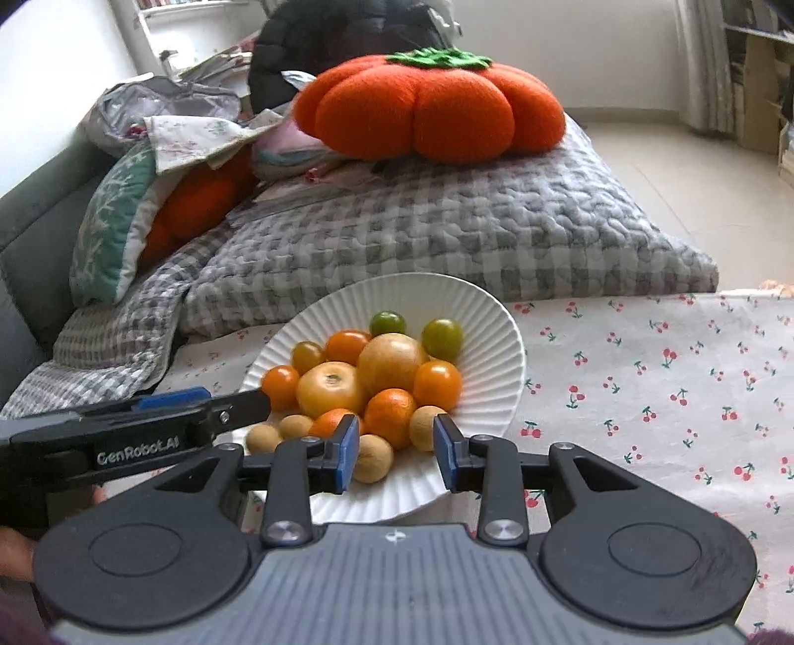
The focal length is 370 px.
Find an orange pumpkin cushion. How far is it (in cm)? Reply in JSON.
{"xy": [450, 106], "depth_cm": 32.2}
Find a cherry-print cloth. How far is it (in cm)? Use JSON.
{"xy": [676, 388], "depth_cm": 20.3}
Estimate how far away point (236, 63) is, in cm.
97.3
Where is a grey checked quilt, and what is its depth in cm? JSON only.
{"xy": [550, 225], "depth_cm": 28.4}
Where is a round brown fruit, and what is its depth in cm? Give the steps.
Pixel: (329, 386)
Edges: (296, 393), (361, 385)
Span in the image = √((361 − 296)² + (393 − 385)²) = 65 px
Actual span ≈ 4.6 cm
Distance = focal length × actual span / span in the image = 370 × 4.6 / 65 = 26.2 cm
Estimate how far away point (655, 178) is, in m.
1.076
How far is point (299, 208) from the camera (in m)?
0.445
